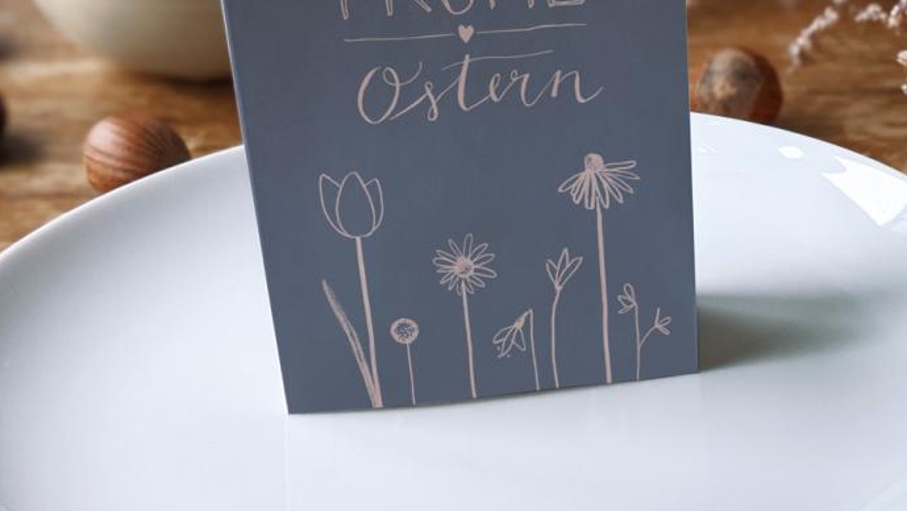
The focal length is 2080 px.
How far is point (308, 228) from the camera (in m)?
0.509
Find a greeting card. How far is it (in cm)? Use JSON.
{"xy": [460, 84], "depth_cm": 50.1}
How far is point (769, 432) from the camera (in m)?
0.500
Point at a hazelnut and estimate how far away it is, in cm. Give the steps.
Position in the image: (129, 149)
Edges: (84, 161), (182, 138)
Size in pixels = sqrt((182 - 84)^2 + (161 - 138)^2) = 101 px
Physical size ≈ 3.1 cm
Depth = focal length * physical size / size in pixels = 2080 * 3.1 / 101 = 63.8 cm
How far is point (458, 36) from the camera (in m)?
0.497
